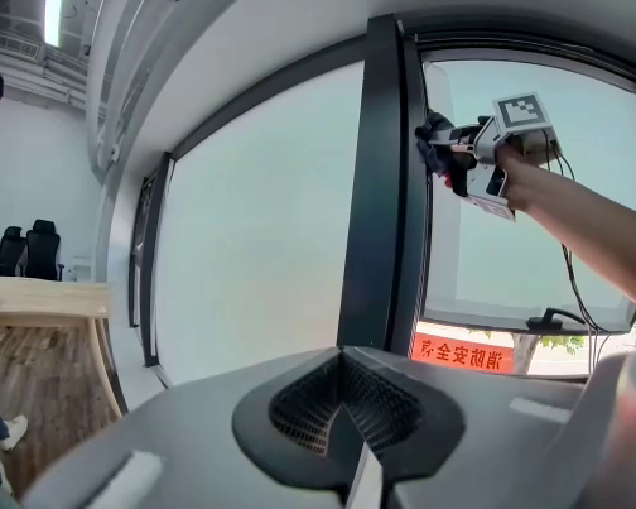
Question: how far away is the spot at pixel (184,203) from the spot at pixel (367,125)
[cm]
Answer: 119.3 cm.

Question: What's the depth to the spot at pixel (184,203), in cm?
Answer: 106.1 cm.

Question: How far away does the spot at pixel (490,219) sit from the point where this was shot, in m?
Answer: 0.378 m.

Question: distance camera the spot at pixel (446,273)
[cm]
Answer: 46.6 cm.

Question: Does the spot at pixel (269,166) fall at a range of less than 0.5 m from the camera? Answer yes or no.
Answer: No.

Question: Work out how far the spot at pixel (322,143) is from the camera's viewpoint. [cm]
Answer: 54.5 cm.

